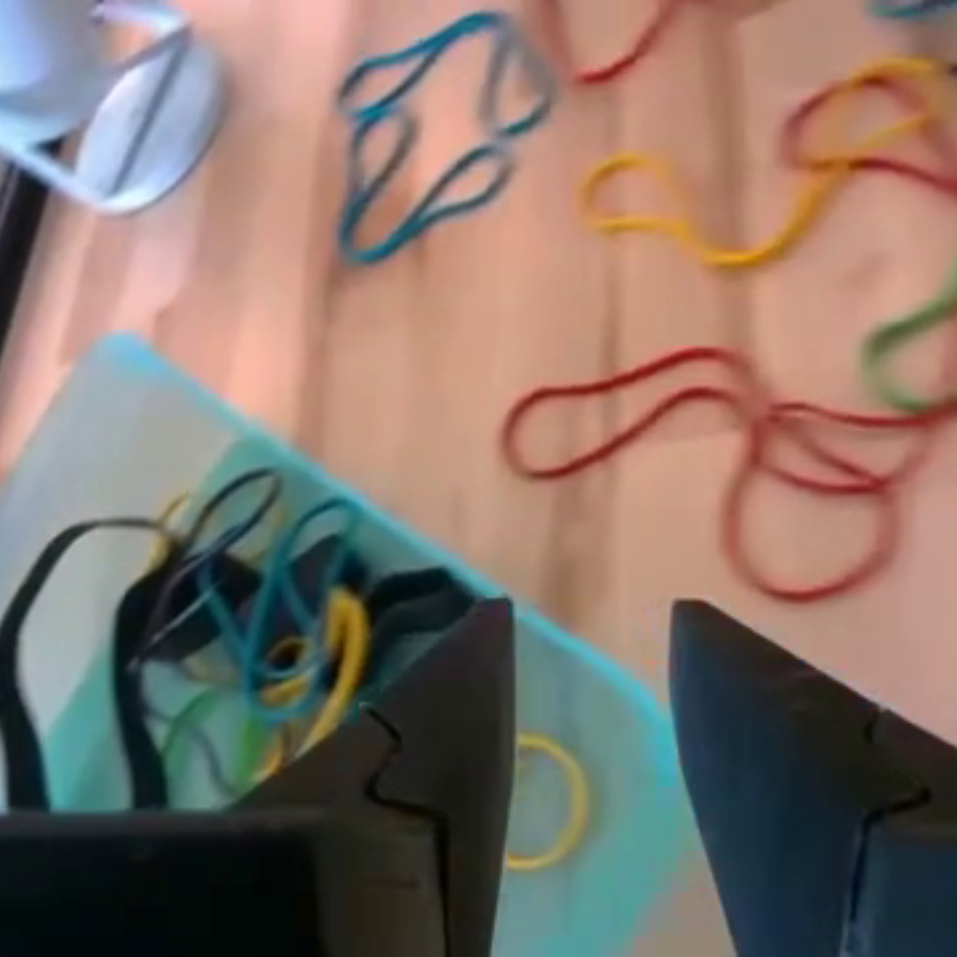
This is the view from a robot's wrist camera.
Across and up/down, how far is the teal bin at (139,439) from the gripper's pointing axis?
left by 15.3 cm, down by 3.9 cm

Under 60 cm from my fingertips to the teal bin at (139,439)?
yes

